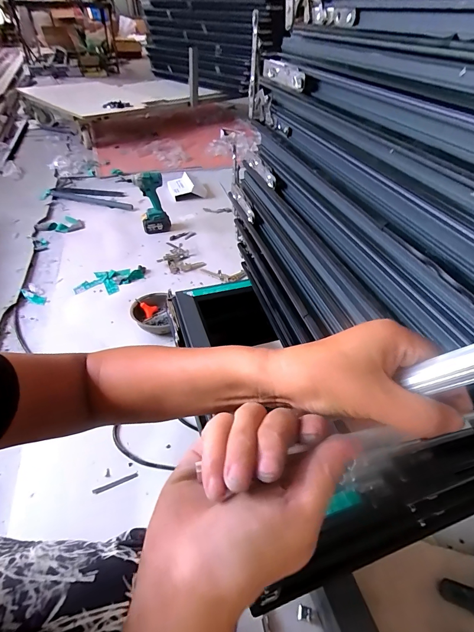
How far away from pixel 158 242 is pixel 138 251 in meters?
0.099

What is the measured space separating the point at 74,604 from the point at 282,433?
0.962 feet

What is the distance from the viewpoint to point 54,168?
2059 millimetres

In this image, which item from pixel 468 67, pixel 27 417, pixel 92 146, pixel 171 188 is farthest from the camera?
pixel 92 146

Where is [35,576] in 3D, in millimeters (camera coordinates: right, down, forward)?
(-208, 269, 340)

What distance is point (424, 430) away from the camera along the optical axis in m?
0.192

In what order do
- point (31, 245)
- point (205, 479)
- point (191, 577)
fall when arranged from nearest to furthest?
point (191, 577) < point (205, 479) < point (31, 245)

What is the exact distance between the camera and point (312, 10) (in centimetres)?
42.5

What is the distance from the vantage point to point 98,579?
1.059ft

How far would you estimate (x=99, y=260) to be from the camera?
4.554 ft

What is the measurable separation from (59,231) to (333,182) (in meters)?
1.501

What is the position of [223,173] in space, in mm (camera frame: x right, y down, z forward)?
(-88, -902, 2081)

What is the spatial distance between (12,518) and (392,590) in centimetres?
76.1

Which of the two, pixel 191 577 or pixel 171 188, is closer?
pixel 191 577

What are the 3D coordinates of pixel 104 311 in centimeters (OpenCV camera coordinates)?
(-47.0, -1.6, 117.1)

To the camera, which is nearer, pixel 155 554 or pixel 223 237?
pixel 155 554

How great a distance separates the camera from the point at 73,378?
1.080ft

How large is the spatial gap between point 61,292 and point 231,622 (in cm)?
127.0

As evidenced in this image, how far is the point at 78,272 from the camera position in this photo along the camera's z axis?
130.4 centimetres

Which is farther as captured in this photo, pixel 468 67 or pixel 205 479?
pixel 468 67

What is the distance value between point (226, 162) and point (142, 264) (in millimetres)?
1287

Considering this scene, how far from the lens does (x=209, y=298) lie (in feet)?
2.512

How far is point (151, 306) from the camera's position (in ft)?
3.651
